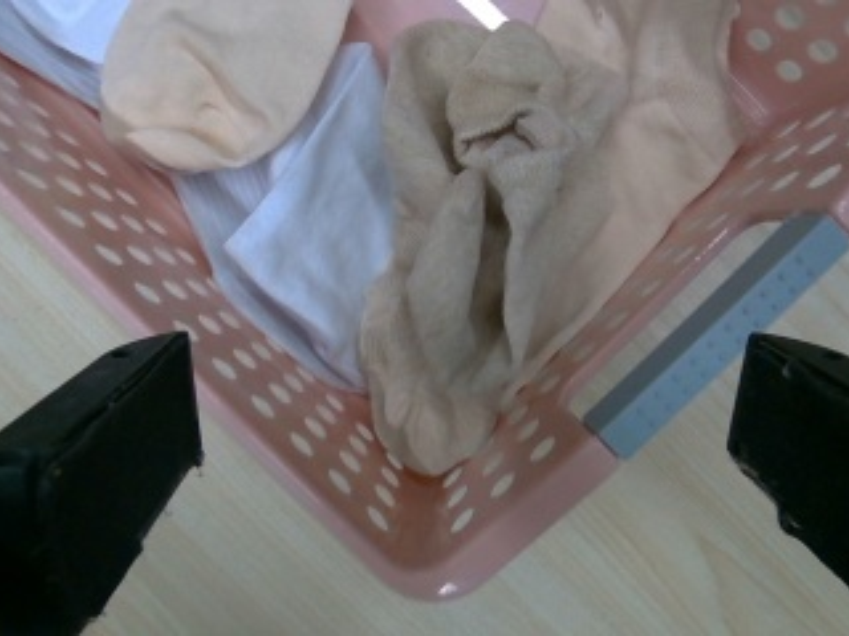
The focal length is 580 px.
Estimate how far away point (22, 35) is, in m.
0.214
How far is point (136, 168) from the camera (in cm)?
22.5
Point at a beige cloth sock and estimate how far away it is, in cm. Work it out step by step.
Location: (216, 62)
Opposite edges: (102, 86), (317, 86)
Apparent size = 317 - 102 = 215 px
Actual size ≈ 7.8 cm
Depth = focal length · actual size / apparent size = 580 · 7.8 / 215 = 21.0 cm
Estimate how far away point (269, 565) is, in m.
0.239
